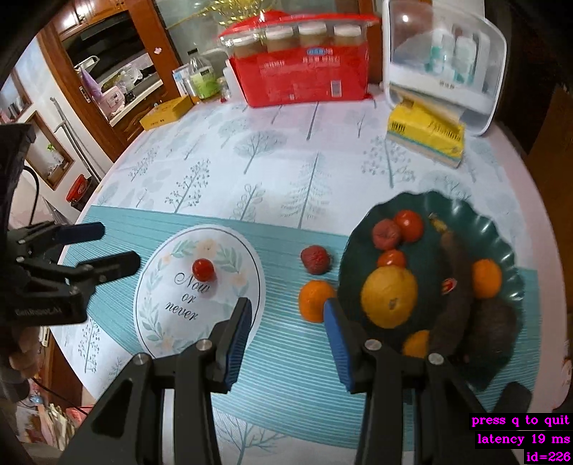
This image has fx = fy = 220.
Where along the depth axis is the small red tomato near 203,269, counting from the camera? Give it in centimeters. ~23.5 centimetres
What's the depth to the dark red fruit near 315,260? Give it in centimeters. ~21.2 centimetres
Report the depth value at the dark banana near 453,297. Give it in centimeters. ~14.8 centimetres
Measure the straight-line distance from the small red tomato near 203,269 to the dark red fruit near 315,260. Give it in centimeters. ~12.6 centimetres
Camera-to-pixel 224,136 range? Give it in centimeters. ~40.4 centimetres
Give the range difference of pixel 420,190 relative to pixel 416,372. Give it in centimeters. ~19.5 centimetres
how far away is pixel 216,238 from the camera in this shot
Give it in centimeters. ~27.8 centimetres
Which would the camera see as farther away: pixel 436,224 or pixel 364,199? pixel 364,199
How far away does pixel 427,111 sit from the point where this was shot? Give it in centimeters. ~24.6 centimetres
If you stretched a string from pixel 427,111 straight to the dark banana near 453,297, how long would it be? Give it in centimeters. ~29.0 centimetres
